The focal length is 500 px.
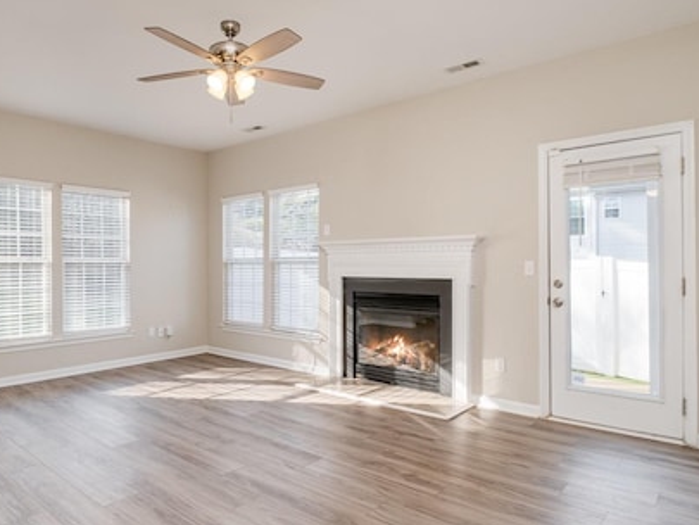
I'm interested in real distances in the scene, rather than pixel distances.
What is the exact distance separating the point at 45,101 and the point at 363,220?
343 centimetres

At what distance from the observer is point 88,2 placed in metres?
2.98

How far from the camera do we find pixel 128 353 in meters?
6.11

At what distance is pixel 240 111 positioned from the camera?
5267 mm

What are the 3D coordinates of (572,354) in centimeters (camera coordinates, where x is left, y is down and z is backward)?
(-174, 74, -411)

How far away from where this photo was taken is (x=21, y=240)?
5.13m

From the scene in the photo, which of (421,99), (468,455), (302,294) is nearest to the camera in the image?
(468,455)

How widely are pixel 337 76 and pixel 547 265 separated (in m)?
2.38

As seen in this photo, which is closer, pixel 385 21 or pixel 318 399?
pixel 385 21

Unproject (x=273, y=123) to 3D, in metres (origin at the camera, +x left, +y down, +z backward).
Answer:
(0.91, -1.62, -5.76)

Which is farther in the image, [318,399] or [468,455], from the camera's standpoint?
[318,399]

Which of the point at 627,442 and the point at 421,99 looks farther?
the point at 421,99

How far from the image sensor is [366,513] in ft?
8.37

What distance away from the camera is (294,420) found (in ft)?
13.2

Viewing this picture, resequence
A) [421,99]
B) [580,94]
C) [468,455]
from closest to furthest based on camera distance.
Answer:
[468,455] → [580,94] → [421,99]

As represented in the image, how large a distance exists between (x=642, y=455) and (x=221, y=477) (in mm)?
2757

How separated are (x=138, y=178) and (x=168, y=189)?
1.47 feet

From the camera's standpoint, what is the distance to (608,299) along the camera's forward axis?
395 cm

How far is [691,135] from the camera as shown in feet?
11.9

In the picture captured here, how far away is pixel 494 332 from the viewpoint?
450 cm

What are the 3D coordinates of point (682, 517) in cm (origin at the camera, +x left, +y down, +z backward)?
(-165, 128, -264)

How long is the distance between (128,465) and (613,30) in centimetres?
443

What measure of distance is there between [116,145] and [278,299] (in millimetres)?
2800
